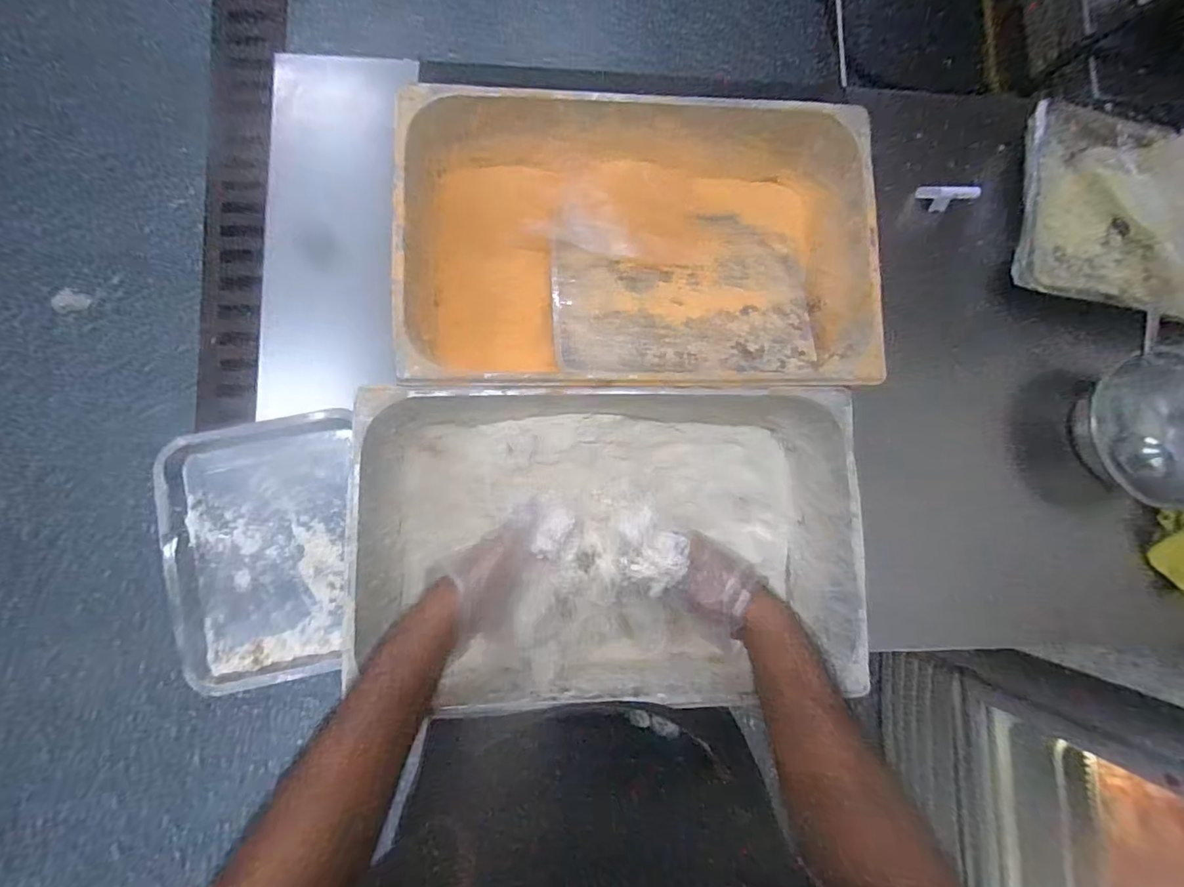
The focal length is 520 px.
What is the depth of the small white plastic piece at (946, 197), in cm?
73.9
